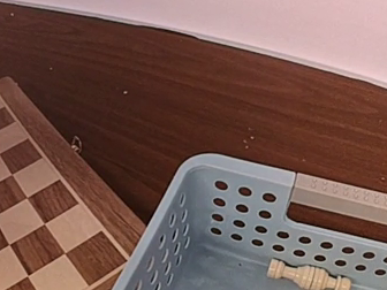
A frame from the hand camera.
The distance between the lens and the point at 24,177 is 0.29m.
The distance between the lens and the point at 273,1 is 0.44m.
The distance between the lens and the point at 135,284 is 0.18m.
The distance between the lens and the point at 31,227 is 0.26m.
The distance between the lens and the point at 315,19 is 0.43m.
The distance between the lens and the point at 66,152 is 0.31m.
